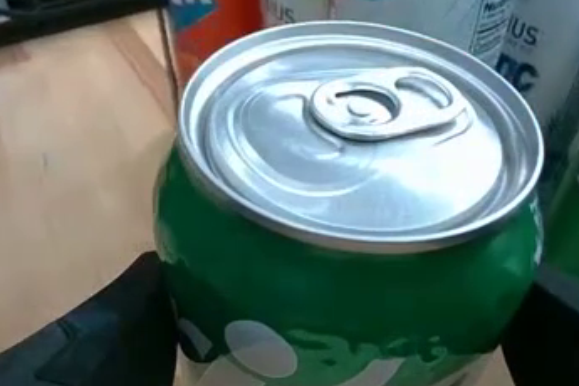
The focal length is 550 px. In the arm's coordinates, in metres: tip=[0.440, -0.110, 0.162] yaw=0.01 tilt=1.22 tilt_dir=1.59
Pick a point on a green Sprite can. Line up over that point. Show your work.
Green Sprite can: at (348, 219)
Spot straight below the gripper: (354, 282)
Error right in the image ≈ -0.003 m
Error up in the image ≈ -0.019 m, ignoring height (the point only appears above the landing spot because of the viewpoint)
Image right, in the arm's axes = (cos(yaw), sin(yaw)) = (cos(0.01), sin(0.01)) = (1.000, 0.010)
Image up, in the arm's axes = (-sin(yaw), cos(yaw)) = (-0.010, 1.000)
Move = error right × image right + error up × image up = -0.003 × (1.000, 0.010) + (-0.019) × (-0.010, 1.000) = (-0.003, -0.019) m
New position = tip + move = (0.440, -0.110) + (-0.003, -0.019) = (0.437, -0.129) m
Length of the move = √((-0.003)² + (-0.019)²) = 0.019 m
Lined up already (within 0.02 m)? 0.019 < 0.02, so yes
